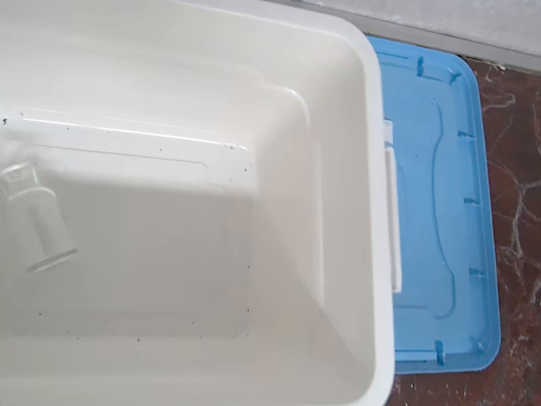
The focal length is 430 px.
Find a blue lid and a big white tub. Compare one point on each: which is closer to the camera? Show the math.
Blue lid: at (445, 304), depth ~ 46.2 cm
Big white tub: at (187, 108), depth ~ 37.3 cm
Depths: 37.3 < 46.2
Closer to the camera: big white tub
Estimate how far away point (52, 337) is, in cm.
36.1
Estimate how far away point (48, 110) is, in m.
0.38
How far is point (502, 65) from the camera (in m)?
0.56
